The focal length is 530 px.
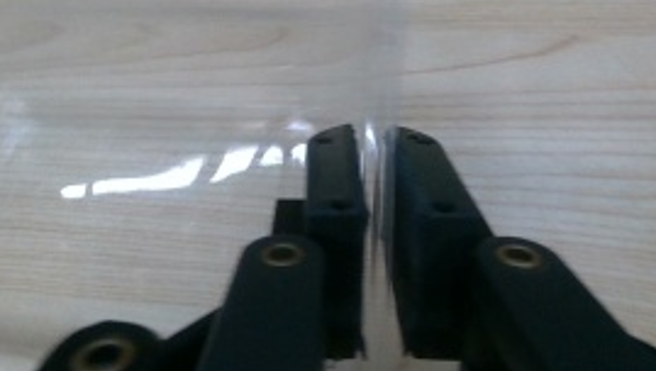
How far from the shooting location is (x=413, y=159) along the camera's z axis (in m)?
0.09

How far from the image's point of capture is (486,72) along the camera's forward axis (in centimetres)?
17.3

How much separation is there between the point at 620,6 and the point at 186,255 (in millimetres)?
166

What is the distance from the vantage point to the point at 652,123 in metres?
0.16

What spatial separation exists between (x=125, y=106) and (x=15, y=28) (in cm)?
5.9

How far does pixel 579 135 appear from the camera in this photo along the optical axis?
0.16 metres

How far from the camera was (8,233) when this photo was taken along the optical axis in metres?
0.16

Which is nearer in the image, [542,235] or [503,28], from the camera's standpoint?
[542,235]

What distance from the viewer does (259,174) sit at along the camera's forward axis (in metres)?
0.16

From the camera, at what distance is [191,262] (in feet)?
0.51

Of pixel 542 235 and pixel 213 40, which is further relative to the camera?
pixel 213 40

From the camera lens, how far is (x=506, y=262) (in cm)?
7.3

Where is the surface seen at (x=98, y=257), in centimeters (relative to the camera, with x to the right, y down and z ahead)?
(-6.8, 2.1, 15.7)

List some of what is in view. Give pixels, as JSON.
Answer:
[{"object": "clear lid", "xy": [106, 101]}]

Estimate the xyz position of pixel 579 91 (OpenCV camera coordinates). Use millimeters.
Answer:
(80, -30, 169)

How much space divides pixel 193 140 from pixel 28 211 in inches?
2.17

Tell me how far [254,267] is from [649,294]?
0.408 ft
